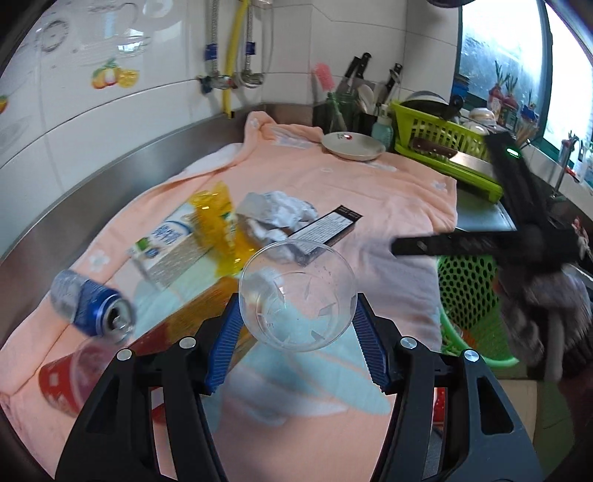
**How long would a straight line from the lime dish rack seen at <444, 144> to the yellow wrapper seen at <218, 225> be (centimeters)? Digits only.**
57.9

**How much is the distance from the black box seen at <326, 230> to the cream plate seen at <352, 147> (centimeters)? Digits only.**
41.2

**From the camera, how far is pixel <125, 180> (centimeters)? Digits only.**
30.8

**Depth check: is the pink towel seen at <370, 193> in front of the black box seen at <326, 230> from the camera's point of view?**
no

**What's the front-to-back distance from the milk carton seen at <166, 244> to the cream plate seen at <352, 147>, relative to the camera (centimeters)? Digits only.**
37.1

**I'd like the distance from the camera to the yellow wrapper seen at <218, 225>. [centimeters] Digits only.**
23.0

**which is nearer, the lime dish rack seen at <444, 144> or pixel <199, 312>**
pixel <199, 312>

